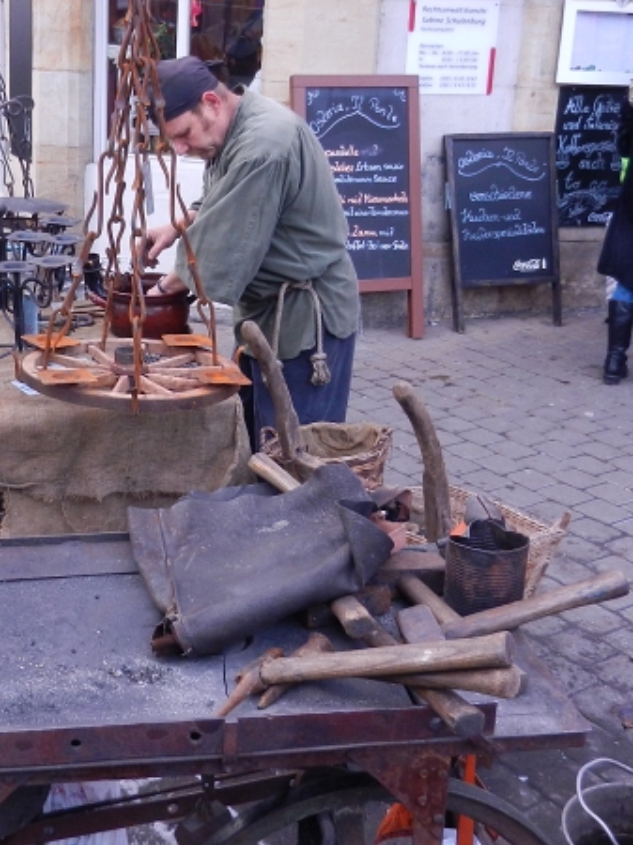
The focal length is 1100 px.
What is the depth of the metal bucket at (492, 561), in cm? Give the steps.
Edges: (480, 519), (480, 611)
True span ≈ 18.2 cm
Span in the image = 611 - 519 = 92 px
Distance from the camera = focal length * true span / span in the image = 1100 * 18.2 / 92 = 217.6 cm
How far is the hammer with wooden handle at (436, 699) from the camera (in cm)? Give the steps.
Edges: (334, 601), (479, 735)
True span ≈ 34.0 cm
Span in the image = sqrt((479 - 334)^2 + (735 - 601)^2) = 197 px
Distance from the camera = focal length * true span / span in the image = 1100 * 34.0 / 197 = 189.8 cm
